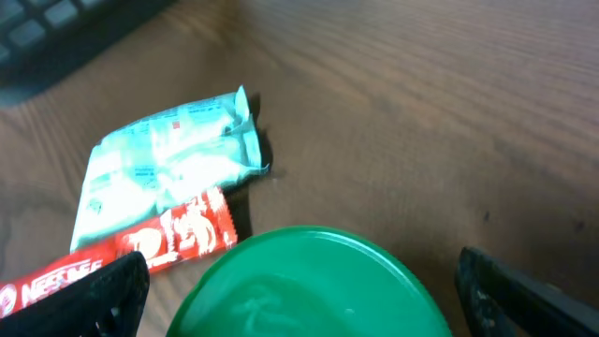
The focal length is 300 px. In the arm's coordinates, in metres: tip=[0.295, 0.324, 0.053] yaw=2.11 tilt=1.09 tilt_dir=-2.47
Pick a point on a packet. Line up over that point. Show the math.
Packet: pixel (185, 151)
Going straight down, the gripper lands at: (327, 317)
Offset right in the image ≈ -0.079 m
Offset up in the image ≈ 0.092 m
Image right, in the arm's axes = (cos(yaw), sin(yaw)) = (cos(2.11), sin(2.11)) = (-0.513, 0.858)
Image up, in the arm's axes = (-sin(yaw), cos(yaw)) = (-0.858, -0.513)
Move = offset right × image right + offset up × image up = -0.079 × (-0.513, 0.858) + 0.092 × (-0.858, -0.513) = (-0.038, -0.115) m
New position = tip + move = (0.295, 0.324) + (-0.038, -0.115) = (0.257, 0.209) m
Length of the move = √((-0.038)² + (-0.115)²) = 0.121 m
Already lined up (within 0.02 m)? 0.121 ≥ 0.02, so no
